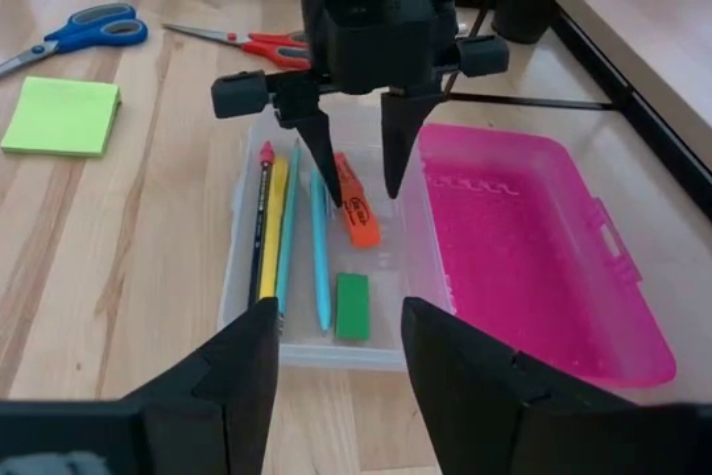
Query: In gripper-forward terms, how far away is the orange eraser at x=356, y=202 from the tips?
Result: 218 mm from the fingertips.
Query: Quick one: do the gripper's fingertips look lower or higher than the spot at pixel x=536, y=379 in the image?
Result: The gripper's fingertips are higher in the image.
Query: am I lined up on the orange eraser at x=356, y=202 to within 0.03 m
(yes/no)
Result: No
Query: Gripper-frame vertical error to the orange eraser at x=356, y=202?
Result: You'd move 33 mm down.
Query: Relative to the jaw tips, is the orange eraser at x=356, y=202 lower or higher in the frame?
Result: The orange eraser at x=356, y=202 is higher in the frame.
